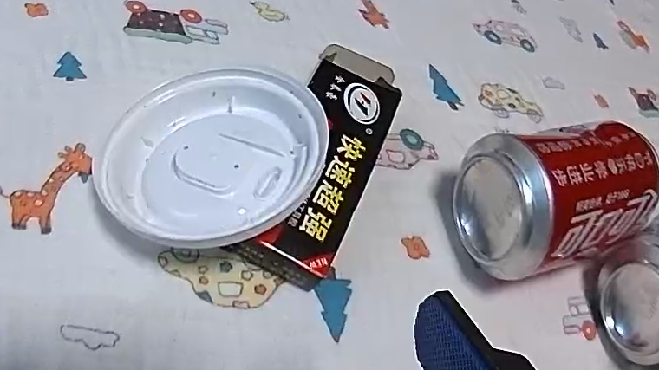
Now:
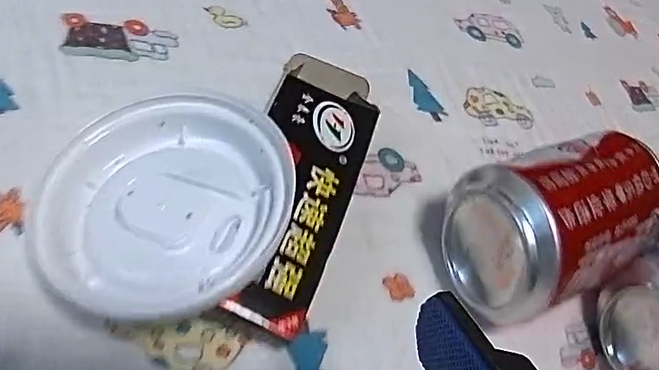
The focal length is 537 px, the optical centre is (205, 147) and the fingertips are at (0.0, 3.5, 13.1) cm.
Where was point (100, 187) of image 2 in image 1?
[158, 144]
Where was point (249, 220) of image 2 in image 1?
[288, 172]
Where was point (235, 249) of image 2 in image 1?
[275, 195]
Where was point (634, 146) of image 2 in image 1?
[630, 134]
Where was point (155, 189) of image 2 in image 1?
[208, 144]
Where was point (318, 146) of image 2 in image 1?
[348, 119]
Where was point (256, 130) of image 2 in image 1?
[296, 99]
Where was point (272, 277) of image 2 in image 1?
[306, 222]
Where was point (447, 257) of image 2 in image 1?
[457, 215]
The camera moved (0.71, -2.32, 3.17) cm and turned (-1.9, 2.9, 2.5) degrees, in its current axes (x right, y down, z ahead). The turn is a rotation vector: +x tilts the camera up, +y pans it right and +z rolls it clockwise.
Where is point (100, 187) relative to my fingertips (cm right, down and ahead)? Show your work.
In image 1: (158, 144)
Lens distortion: small
Corrected for the turn = (158, 144) rotated by (1.9, -2.9, -2.5) degrees = (130, 129)
Disparity in y = 129 − 187 = -58 px
Pixels from centre = 129 − 147 = -18 px
Depth = (focal length × move down − pixels from centre × move ahead) / disparity = (537 × (-2.32) − (-18) × 3.17) / (-58) = (-1245.84 − (-57.06)) / (-58) = -1188.78 / (-58) = 20.5 cm
Right of the camera = (x − centre x) × depth / focal length = (100 − 205) × 20.5 / 537 = -4.0 cm
Down from the camera = (y − centre y) × depth / focal length = (187 − 147) × 20.5 / 537 = 1.5 cm
Offset = (right, down, depth) − fingertips = (-4.0, 1.5, 20.5) − (0.0, 3.5, 13.1) = (-4.0, -2.0, 7.4) cm
Would closing now pinch that exact spot? no
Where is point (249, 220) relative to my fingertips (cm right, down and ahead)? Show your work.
In image 1: (288, 172)
Lens distortion: small
Corrected for the turn = (288, 172) rotated by (1.9, -2.9, -2.5) degrees = (261, 151)
Disparity in y = 151 − 220 = -69 px
Pixels from centre = 151 − 147 = 4 px
Depth = (focal length × move down − pixels from centre × move ahead) / disparity = (537 × (-2.32) − 4 × 3.17) / (-69) = (-1245.84 − 12.68) / (-69) = -1258.52 / (-69) = 18.2 cm
Right of the camera = (x − centre x) × depth / focal length = (249 − 205) × 18.2 / 537 = 1.5 cm
Down from the camera = (y − centre y) × depth / focal length = (220 − 147) × 18.2 / 537 = 2.5 cm
Offset = (right, down, depth) − fingertips = (1.5, 2.5, 18.2) − (0.0, 3.5, 13.1) = (1.5, -1.0, 5.1) cm
Would closing now pinch that exact spot? no
